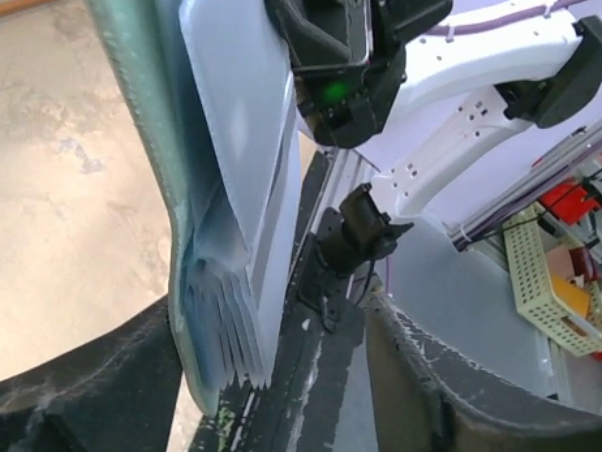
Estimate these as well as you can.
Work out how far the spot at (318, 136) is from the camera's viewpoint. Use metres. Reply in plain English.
In this image, the depth of the spot at (318, 136) is roughly 0.366 m.

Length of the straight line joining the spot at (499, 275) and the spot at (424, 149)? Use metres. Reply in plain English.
The real-world distance between the spot at (499, 275) and the spot at (424, 149) is approximately 0.546 m.

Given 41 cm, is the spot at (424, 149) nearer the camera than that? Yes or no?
No

